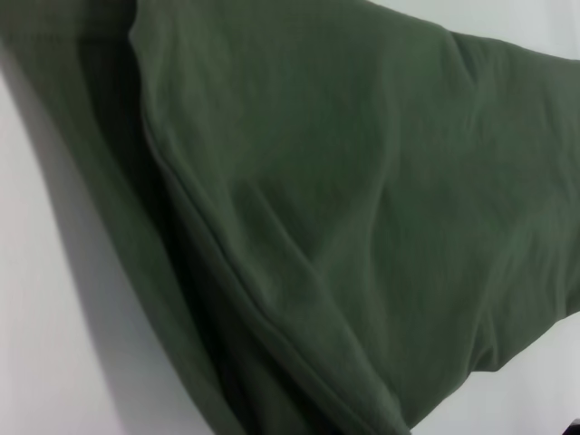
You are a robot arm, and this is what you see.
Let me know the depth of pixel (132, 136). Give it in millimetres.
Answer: 195 mm.
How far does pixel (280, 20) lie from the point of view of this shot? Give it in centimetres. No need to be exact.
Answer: 25 cm.
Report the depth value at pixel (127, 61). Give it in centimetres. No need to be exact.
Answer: 20 cm.
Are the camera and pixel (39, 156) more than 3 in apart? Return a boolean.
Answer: True
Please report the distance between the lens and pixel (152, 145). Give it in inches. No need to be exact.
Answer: 8 in.
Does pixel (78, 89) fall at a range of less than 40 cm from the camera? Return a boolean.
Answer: True
